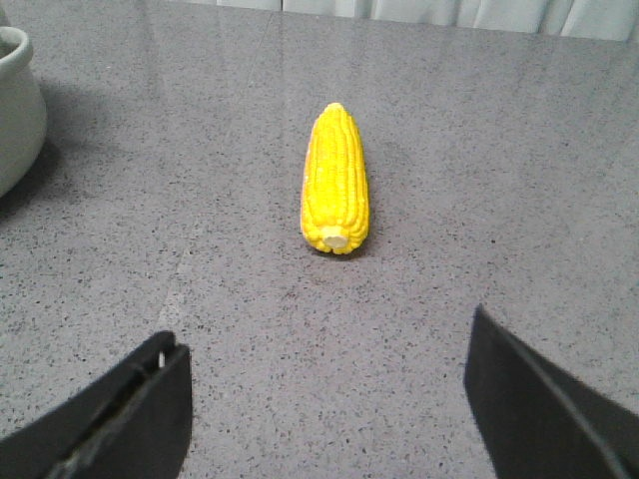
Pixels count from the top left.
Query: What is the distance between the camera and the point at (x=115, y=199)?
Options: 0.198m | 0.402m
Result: 0.402m
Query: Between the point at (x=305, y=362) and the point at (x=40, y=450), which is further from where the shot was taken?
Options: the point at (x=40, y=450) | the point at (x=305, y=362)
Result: the point at (x=305, y=362)
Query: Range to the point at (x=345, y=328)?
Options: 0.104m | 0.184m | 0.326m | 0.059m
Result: 0.326m
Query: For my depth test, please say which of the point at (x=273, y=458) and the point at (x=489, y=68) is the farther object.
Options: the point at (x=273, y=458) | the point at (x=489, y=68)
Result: the point at (x=489, y=68)
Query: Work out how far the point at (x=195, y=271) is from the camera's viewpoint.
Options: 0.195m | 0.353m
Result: 0.353m
